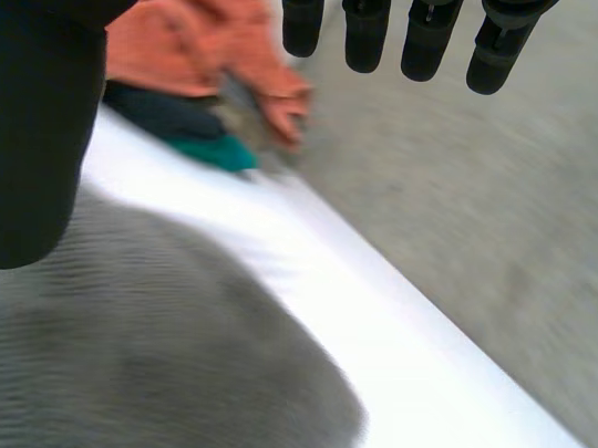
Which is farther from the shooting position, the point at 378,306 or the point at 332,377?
the point at 378,306

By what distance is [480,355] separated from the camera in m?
0.592

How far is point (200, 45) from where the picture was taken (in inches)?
20.49

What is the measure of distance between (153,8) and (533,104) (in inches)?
20.59

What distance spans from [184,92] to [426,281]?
449mm

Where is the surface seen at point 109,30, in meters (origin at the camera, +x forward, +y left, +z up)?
(0.480, 0.213, 0.218)

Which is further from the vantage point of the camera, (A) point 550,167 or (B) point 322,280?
(A) point 550,167

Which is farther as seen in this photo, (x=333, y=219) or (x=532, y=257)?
(x=333, y=219)

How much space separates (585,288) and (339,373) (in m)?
0.403

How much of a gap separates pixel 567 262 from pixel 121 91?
59.7 cm

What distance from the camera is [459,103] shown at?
2.280 feet

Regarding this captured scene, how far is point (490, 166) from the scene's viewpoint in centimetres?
65.1

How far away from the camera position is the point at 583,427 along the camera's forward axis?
1.765ft

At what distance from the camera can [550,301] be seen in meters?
0.578

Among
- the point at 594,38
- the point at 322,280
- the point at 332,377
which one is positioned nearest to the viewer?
the point at 332,377

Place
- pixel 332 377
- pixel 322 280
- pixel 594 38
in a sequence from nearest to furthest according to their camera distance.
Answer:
pixel 332 377
pixel 322 280
pixel 594 38

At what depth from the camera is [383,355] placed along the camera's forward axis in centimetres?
40.6

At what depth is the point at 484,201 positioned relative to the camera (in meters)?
0.650

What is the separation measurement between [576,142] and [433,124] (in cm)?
20.4

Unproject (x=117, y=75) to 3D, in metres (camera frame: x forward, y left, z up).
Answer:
(0.485, 0.205, 0.168)

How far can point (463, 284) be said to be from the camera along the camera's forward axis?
65.0 centimetres

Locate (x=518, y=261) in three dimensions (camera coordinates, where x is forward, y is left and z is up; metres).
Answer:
(0.610, -0.303, -0.052)

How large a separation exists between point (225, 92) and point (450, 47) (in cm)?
38.8
